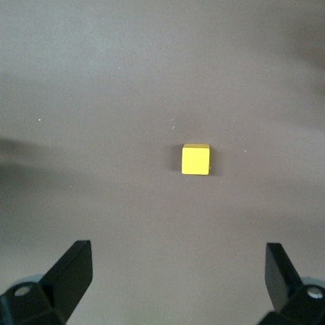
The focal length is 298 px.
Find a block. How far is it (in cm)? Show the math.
Position in the image: (195, 158)
Endpoints: (195, 144), (195, 175)
Size in the image = 175 - 144 = 31 px
Physical size ≈ 5.6 cm
Distance = focal length × physical size / size in the image = 298 × 5.6 / 31 = 53.8 cm
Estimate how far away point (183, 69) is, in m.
0.559
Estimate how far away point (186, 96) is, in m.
0.567
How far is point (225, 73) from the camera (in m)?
0.559
